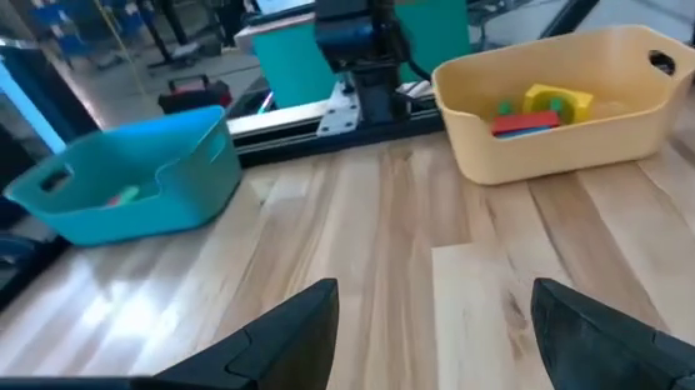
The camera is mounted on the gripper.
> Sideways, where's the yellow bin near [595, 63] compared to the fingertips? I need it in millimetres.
Approximately 186 millimetres to the right.
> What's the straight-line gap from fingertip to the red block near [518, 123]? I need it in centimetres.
32.0 centimetres.
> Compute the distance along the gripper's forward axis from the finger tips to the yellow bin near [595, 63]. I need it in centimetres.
Approx. 34.9 centimetres.
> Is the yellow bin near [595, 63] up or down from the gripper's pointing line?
The gripper should go up.
